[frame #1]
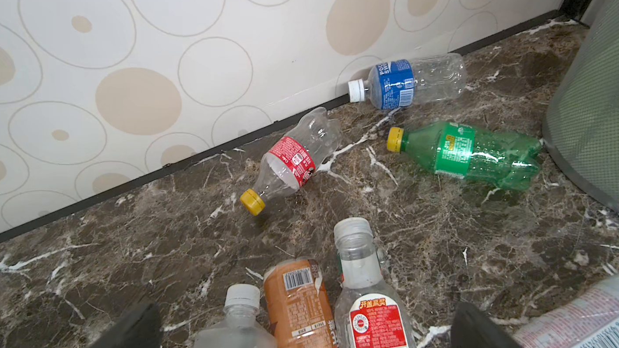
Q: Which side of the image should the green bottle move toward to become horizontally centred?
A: left
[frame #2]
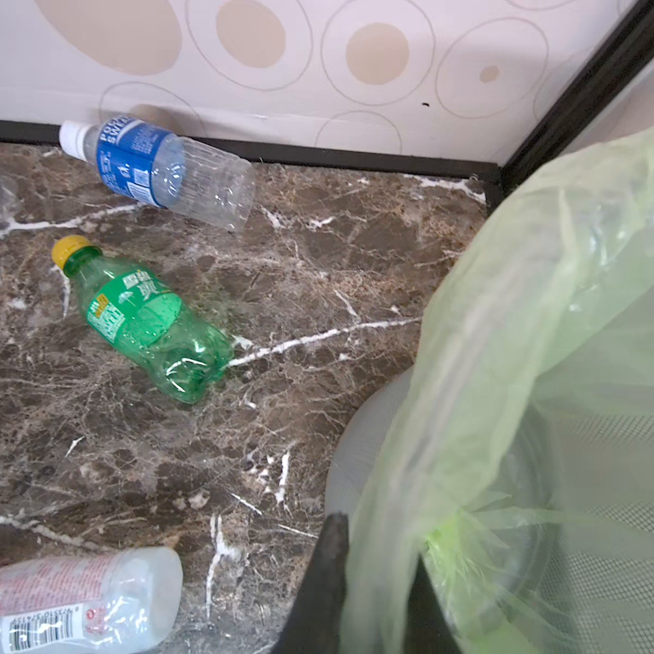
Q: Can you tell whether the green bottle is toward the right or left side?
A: left
